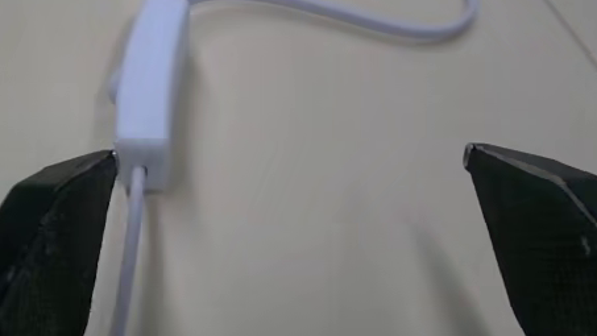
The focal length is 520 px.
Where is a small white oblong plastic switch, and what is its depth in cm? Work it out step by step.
Pixel: (156, 52)
Edges: (119, 85), (179, 94)
Apparent size = sqrt((179 - 119)^2 + (94 - 85)^2) = 61 px
Physical size ≈ 1.7 cm
Depth = focal length * physical size / apparent size = 520 * 1.7 / 61 = 14.5 cm
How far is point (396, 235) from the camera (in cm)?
15.5
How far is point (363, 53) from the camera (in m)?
0.200
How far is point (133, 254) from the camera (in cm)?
13.7
